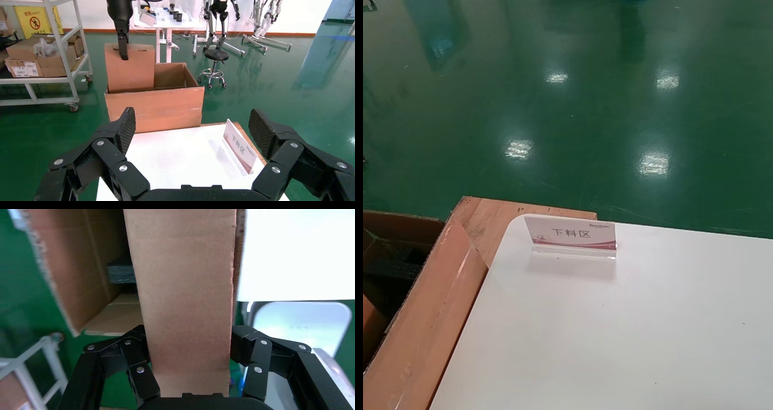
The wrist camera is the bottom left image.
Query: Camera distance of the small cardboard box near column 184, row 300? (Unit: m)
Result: 0.11 m
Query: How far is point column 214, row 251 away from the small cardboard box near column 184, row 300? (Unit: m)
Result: 0.03 m
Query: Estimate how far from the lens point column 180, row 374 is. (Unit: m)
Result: 0.13 m
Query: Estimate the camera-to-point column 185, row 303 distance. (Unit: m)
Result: 0.11 m
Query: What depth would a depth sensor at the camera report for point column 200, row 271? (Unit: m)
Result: 0.10 m
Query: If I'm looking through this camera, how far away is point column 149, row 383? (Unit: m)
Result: 0.08 m
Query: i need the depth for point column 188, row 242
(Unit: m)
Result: 0.10 m
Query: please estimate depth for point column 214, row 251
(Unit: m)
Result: 0.10 m
